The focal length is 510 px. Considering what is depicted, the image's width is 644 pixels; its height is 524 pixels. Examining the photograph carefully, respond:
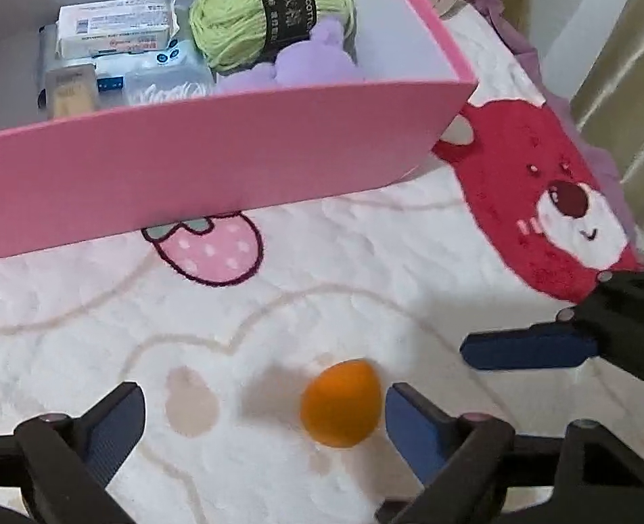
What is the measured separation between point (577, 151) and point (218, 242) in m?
0.35

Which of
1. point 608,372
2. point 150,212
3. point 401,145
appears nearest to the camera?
point 150,212

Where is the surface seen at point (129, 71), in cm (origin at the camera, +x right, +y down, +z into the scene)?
(-12.7, -13.0, 30.8)

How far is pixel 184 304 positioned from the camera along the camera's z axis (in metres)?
0.27

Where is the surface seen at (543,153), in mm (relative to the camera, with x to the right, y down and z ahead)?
(197, -95, 410)

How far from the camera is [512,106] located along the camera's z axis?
1.403 feet

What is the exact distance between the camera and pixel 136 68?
1.020 feet

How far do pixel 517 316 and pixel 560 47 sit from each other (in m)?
0.82

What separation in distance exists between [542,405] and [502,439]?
0.784 feet

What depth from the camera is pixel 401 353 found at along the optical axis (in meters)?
0.29

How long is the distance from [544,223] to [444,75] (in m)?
0.16

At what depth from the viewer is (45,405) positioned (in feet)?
0.72

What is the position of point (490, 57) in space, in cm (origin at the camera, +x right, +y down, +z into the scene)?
(17.2, -20.1, 45.6)

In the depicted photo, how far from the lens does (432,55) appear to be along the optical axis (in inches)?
11.45

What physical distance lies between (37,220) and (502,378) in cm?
28.6

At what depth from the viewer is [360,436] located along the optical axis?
0.25 meters

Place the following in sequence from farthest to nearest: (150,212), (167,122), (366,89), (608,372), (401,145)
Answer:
(608,372) → (401,145) → (150,212) → (366,89) → (167,122)

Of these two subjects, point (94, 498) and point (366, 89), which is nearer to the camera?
point (94, 498)

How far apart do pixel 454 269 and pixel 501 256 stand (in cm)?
4.4

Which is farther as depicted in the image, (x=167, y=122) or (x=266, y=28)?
(x=266, y=28)

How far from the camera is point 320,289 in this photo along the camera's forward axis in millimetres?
296

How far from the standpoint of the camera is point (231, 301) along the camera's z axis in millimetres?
277

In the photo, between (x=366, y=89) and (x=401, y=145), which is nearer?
(x=366, y=89)
